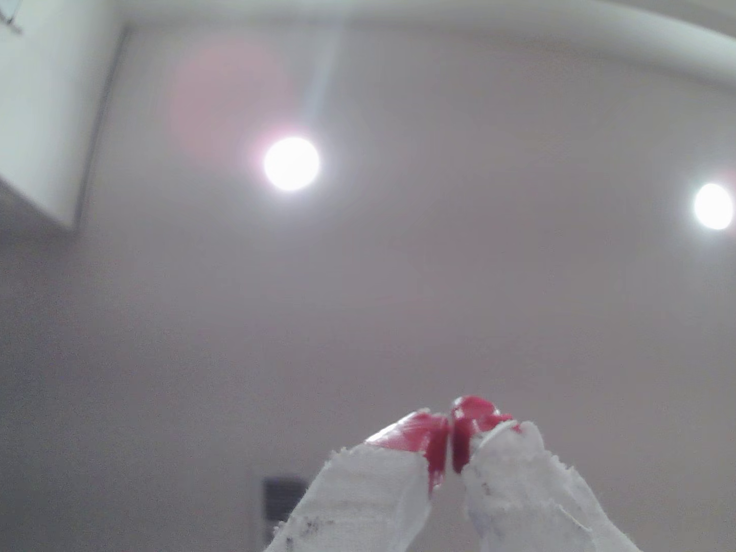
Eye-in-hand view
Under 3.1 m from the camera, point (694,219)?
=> Yes.
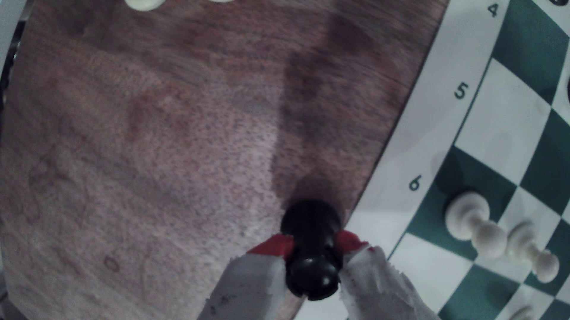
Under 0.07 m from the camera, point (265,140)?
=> No.
